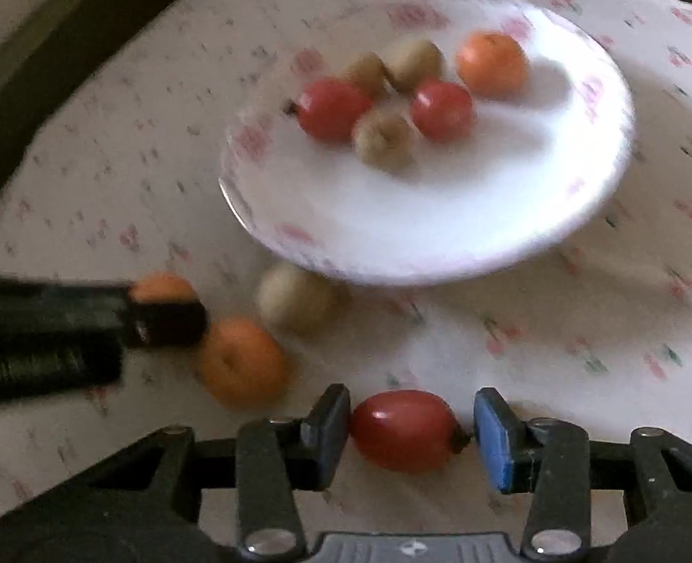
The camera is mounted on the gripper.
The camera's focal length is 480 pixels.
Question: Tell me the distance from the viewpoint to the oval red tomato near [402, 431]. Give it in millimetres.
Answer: 128 millimetres

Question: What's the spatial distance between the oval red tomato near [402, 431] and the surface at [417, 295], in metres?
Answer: 0.074 metres

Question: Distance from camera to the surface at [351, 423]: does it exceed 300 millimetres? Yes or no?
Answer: No

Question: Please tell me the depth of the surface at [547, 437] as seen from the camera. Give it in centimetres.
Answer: 8.6 centimetres

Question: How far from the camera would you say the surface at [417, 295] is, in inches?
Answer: 7.5 inches

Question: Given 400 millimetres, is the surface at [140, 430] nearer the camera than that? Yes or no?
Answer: Yes

